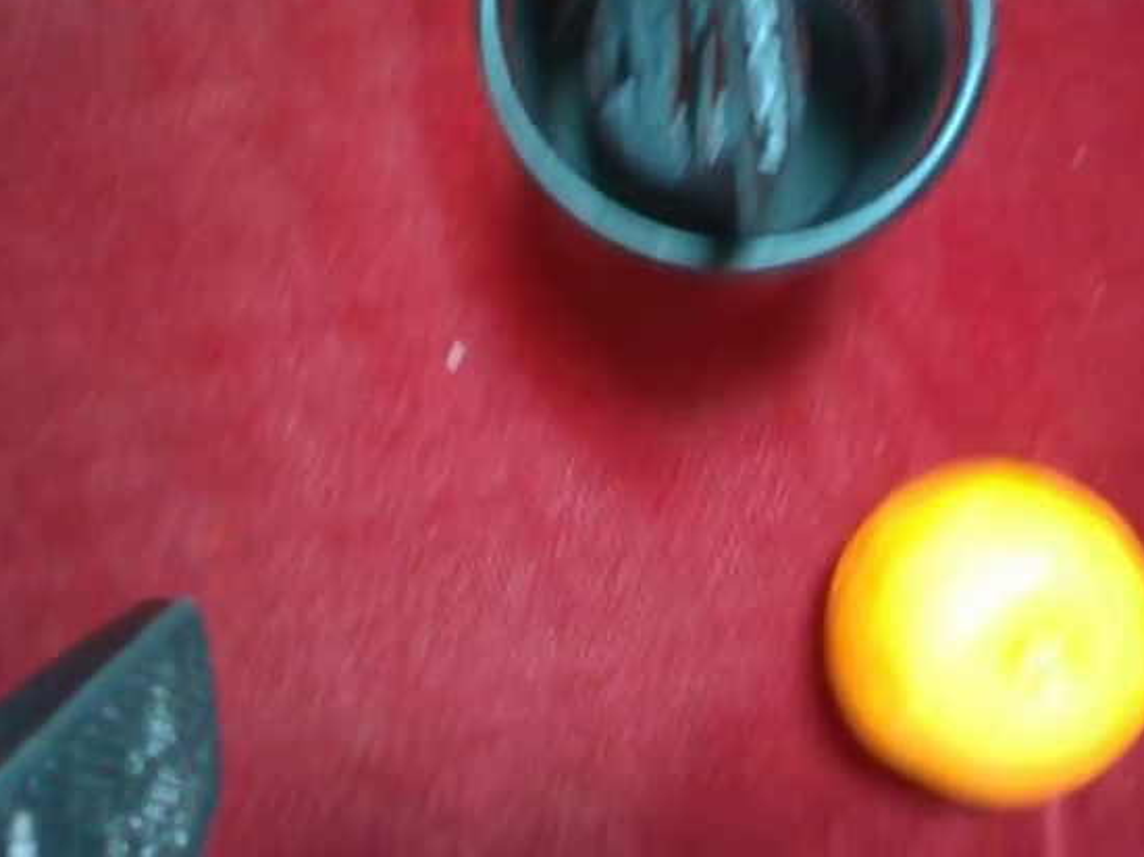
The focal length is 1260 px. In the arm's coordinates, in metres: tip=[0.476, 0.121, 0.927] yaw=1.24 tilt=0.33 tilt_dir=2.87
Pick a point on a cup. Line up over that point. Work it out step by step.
Cup: pixel (502, 65)
Going straight down, the gripper lands at: (660, 425)
Error right in the image ≈ -0.028 m
Error up in the image ≈ 0.073 m
Image right, in the arm's axes = (cos(yaw), sin(yaw)) = (cos(1.24), sin(1.24)) = (0.325, 0.946)
Image up, in the arm's axes = (-sin(yaw), cos(yaw)) = (-0.946, 0.325)
Move = error right × image right + error up × image up = -0.028 × (0.325, 0.946) + 0.073 × (-0.946, 0.325) = (-0.078, -0.003) m
Target = tip + move = (0.476, 0.121) + (-0.078, -0.003) = (0.398, 0.118) m
Distance to move = √((-0.078)² + (-0.003)²) = 0.078 m
Lined up before moving (within 0.02 m)? 0.078 ≥ 0.02, so no
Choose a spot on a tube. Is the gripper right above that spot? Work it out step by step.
Tube: pixel (699, 23)
Going straight down, the gripper lands at: (660, 425)
Error right in the image ≈ 0.004 m
Error up in the image ≈ 0.078 m
Image right, in the arm's axes = (cos(yaw), sin(yaw)) = (cos(1.24), sin(1.24)) = (0.325, 0.946)
Image up, in the arm's axes = (-sin(yaw), cos(yaw)) = (-0.946, 0.325)
Move = error right × image right + error up × image up = 0.004 × (0.325, 0.946) + 0.078 × (-0.946, 0.325) = (-0.072, 0.029) m
Target = tip + move = (0.476, 0.121) + (-0.072, 0.029) = (0.404, 0.150) m
Distance to move = √((-0.072)² + 0.029²) = 0.078 m
Lined up (within 0.02 m)? 0.078 ≥ 0.02, so no
